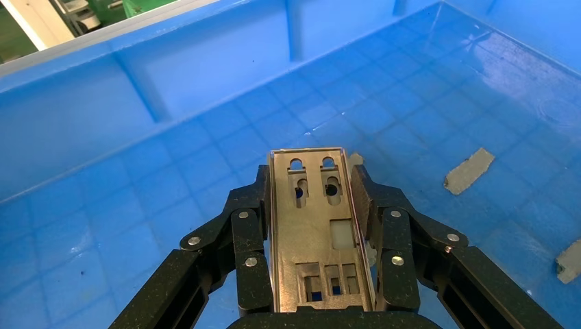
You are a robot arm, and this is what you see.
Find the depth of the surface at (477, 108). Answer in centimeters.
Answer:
25.7cm
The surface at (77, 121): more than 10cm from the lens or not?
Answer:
Yes
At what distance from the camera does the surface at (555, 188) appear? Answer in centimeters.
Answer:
21.1cm
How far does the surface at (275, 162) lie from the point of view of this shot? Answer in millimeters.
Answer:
171mm
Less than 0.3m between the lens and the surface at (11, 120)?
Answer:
Yes
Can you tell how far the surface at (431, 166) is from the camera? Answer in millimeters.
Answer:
226mm
